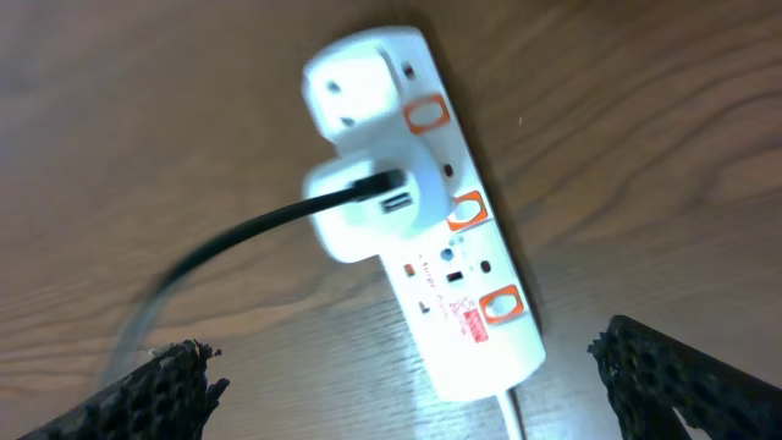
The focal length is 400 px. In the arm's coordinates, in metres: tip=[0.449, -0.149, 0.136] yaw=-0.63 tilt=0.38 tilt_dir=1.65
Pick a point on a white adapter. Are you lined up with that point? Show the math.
White adapter: pixel (375, 97)
Going straight down, the gripper lands at: (447, 252)
Offset right in the image ≈ -0.038 m
Offset up in the image ≈ 0.080 m
Image right, in the arm's axes = (cos(yaw), sin(yaw)) = (cos(-0.63), sin(-0.63)) = (0.808, -0.589)
Image up, in the arm's axes = (-sin(yaw), cos(yaw)) = (0.589, 0.808)
Move = offset right × image right + offset up × image up = -0.038 × (0.808, -0.589) + 0.080 × (0.589, 0.808) = (0.016, 0.087) m
Target = tip + move = (0.449, -0.149) + (0.016, 0.087) = (0.465, -0.062) m
Length of the move = √(0.016² + 0.087²) = 0.088 m
Lined up (within 0.02 m)? 0.088 ≥ 0.02, so no
